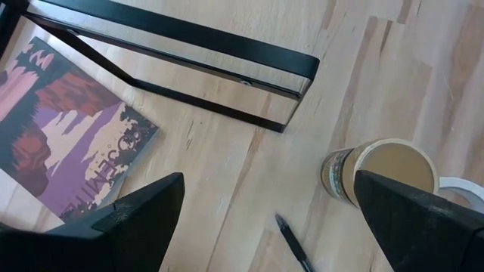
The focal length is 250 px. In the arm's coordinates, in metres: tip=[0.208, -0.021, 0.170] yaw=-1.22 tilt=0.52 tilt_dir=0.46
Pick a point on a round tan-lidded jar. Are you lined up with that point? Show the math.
Round tan-lidded jar: at (389, 157)
Where the gripper would land: (262, 179)
Offset right in the image ≈ 0.091 m
Offset up in the image ≈ 0.016 m
Image right, in the arm's axes = (cos(yaw), sin(yaw)) = (cos(-1.22), sin(-1.22)) = (0.344, -0.939)
Image up, in the arm's axes = (-sin(yaw), cos(yaw)) = (0.939, 0.344)
Move = offset right × image right + offset up × image up = 0.091 × (0.344, -0.939) + 0.016 × (0.939, 0.344) = (0.046, -0.080) m
New position = tip + move = (0.208, -0.021) + (0.046, -0.080) = (0.254, -0.101) m
Length of the move = √(0.046² + (-0.080)²) = 0.092 m
Lined up (within 0.02 m)? 0.092 ≥ 0.02, so no
